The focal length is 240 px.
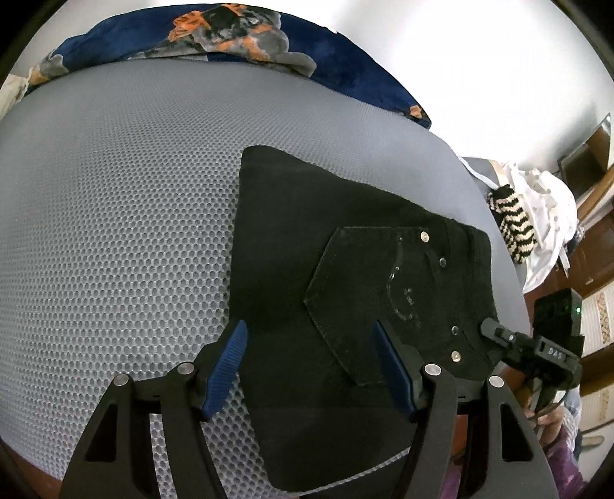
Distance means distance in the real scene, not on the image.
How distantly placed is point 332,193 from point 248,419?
170 mm

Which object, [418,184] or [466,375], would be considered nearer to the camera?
[466,375]

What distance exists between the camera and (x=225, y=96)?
251 mm

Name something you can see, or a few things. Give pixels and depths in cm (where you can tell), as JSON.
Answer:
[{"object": "black pants", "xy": [345, 276], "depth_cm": 15.9}, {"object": "striped cloth", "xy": [514, 218]}]

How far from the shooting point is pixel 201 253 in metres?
0.158

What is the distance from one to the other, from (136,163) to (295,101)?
24.9 cm

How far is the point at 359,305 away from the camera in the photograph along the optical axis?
0.508 feet

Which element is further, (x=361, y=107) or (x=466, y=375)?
(x=361, y=107)

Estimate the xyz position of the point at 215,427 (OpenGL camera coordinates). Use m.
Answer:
(-0.056, -0.102, -0.109)

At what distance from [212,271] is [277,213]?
61mm

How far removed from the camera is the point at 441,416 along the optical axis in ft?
0.159

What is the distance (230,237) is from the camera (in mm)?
172

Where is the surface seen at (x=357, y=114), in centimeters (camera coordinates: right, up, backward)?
(9.1, 26.3, -36.4)

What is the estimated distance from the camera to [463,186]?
443 millimetres

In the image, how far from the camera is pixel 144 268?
13.6cm

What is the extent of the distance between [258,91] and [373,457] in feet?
1.433

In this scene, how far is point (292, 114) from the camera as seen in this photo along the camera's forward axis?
28.2 cm

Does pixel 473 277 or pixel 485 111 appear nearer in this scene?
pixel 473 277
